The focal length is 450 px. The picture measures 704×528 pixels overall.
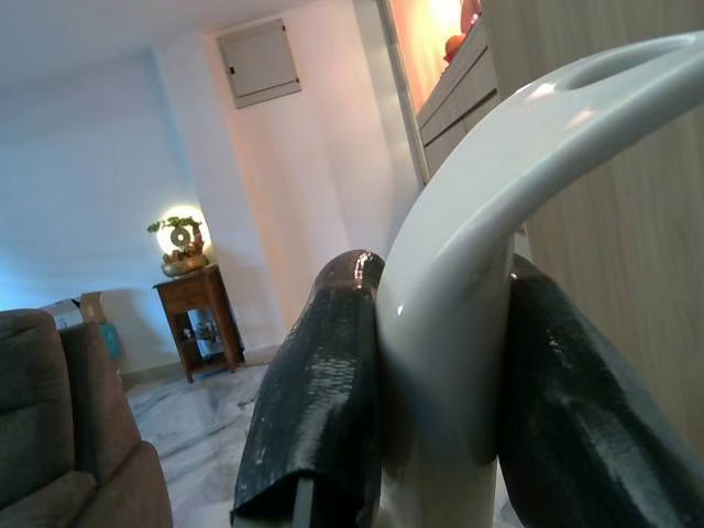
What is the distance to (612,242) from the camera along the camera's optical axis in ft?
3.20

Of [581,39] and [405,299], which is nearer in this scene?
[405,299]

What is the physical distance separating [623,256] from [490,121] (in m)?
1.08

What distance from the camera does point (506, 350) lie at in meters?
0.06

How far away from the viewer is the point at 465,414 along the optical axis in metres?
0.07

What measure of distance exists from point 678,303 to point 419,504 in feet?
3.85

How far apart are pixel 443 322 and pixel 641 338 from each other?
3.871 feet

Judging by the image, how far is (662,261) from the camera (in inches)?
38.34

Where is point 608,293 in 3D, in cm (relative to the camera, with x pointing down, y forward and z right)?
(8.0, 100.3, 58.9)

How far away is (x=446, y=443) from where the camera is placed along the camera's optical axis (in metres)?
0.07

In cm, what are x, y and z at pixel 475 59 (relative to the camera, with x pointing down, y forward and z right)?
(-51.3, 115.0, 32.8)

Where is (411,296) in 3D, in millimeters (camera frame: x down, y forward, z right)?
(5, 63, 9)

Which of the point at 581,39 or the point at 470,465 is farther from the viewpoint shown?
the point at 581,39

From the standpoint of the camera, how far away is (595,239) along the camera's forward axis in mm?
977

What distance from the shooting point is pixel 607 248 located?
0.98 meters

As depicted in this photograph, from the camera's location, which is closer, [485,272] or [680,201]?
[485,272]

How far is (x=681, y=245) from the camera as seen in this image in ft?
3.16

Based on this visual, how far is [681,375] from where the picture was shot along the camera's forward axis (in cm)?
103.3
